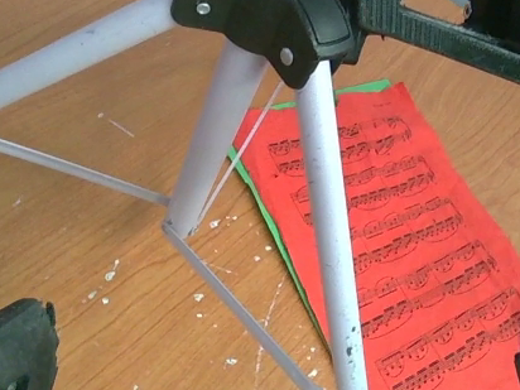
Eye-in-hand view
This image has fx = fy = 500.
- If the red sheet-music page at (447,289) were pushed sideways toward the image's middle, would it go left or right?
- Left
- If objects in the photo were listed from top to bottom, which of the red sheet-music page at (447,289) or the green page at (376,85) would come later?
- The red sheet-music page
